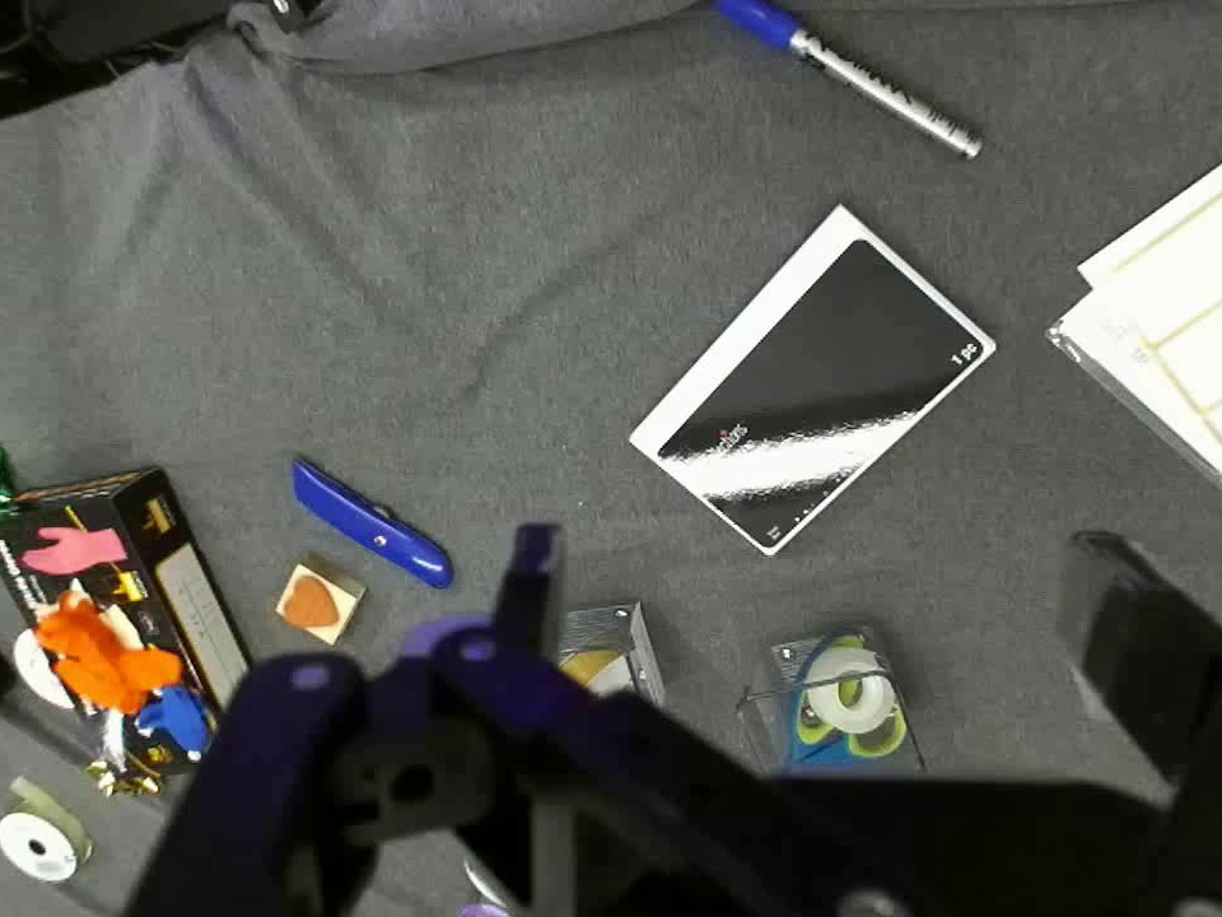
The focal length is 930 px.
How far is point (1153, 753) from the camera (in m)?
0.134
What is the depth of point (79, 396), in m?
0.696
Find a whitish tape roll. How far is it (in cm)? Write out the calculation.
Location: (46, 845)
Endpoints: (10, 812), (76, 869)
Size in the image = √((76 - 10)² + (869 - 812)²) = 87 px
True size ≈ 8.2 cm
Depth = focal length × true size / size in the image = 930 × 8.2 / 87 = 87.7 cm
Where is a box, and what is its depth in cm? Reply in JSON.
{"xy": [131, 555], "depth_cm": 69.1}
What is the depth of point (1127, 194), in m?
0.506
